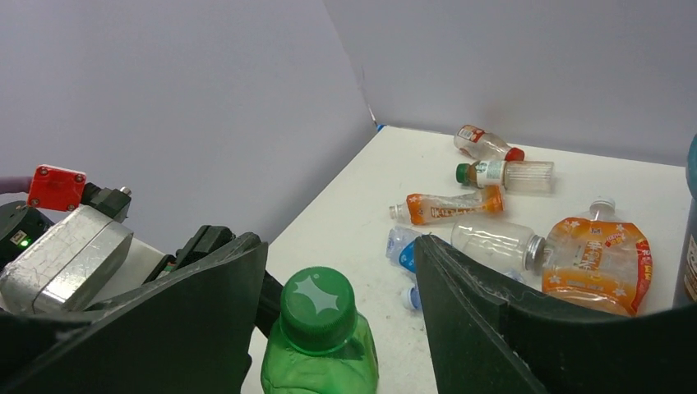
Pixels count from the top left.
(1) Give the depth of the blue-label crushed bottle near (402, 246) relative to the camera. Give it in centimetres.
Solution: The blue-label crushed bottle near (402, 246) sits about 62.5 centimetres away.
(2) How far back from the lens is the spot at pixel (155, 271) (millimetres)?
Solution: It's roughly 198 millimetres from the lens.
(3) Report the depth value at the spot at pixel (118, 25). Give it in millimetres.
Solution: 574 millimetres or so.
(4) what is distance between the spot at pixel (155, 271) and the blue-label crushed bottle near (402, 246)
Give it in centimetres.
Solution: 47.6 centimetres or so.
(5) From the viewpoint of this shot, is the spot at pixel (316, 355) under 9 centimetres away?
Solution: No
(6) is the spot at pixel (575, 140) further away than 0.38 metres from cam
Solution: Yes
